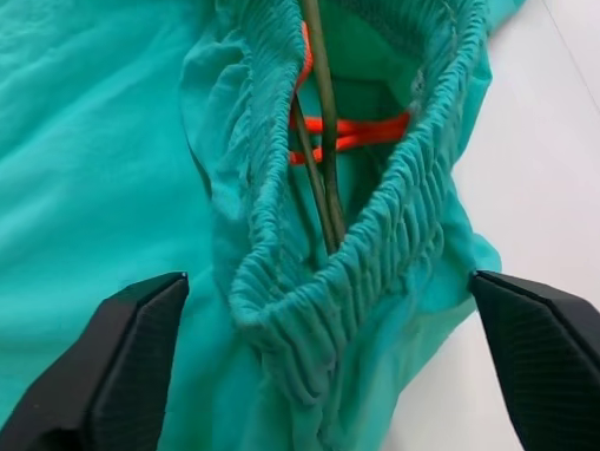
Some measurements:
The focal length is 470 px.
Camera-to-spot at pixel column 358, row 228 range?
approx. 8.6cm
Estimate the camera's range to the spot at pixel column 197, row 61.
approx. 17.2cm
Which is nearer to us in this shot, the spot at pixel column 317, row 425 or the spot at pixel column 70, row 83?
the spot at pixel column 317, row 425
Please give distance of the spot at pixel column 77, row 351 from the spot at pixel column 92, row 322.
approx. 0.7cm
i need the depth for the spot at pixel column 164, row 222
approx. 16.9cm
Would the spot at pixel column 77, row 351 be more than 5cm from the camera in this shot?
yes
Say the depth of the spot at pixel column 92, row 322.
approx. 7.3cm
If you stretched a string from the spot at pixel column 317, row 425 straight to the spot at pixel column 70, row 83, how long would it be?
approx. 16.0cm
